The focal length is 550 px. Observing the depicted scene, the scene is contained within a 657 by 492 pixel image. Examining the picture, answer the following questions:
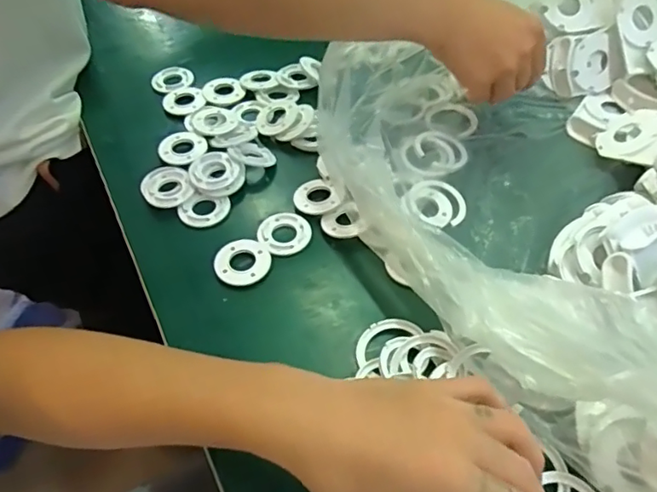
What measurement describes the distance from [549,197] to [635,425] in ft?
0.719

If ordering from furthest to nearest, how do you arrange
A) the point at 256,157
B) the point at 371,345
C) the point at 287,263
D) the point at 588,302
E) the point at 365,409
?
the point at 256,157, the point at 287,263, the point at 371,345, the point at 588,302, the point at 365,409

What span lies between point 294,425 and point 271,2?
0.955 ft

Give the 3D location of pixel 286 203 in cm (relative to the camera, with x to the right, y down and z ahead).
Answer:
(-3.7, -3.8, 49.1)

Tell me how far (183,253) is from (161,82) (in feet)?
0.788

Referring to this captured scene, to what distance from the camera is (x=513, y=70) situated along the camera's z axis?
1.472 ft

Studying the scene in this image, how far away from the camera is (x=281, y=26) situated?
41.4 centimetres

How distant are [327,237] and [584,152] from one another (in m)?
0.262

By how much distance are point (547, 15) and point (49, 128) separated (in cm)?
50.8

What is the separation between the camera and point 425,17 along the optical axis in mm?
431

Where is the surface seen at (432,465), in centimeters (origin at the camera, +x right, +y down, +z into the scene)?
(4.9, 10.4, 26.3)

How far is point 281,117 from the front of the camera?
0.541m

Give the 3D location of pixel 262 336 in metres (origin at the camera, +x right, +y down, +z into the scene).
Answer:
(-0.049, 0.067, 0.408)

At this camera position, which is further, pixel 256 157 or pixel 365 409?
pixel 256 157

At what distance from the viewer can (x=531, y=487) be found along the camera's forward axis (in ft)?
0.941

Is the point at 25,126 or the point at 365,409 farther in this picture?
the point at 25,126

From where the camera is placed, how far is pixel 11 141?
0.517 m

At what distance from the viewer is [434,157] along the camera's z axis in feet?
1.664

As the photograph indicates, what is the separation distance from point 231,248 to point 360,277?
0.108m

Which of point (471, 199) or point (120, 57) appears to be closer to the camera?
point (471, 199)

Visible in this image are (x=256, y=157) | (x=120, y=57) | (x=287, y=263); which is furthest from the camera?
(x=120, y=57)

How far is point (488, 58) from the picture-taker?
1.439ft

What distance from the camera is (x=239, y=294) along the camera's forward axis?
0.430 meters
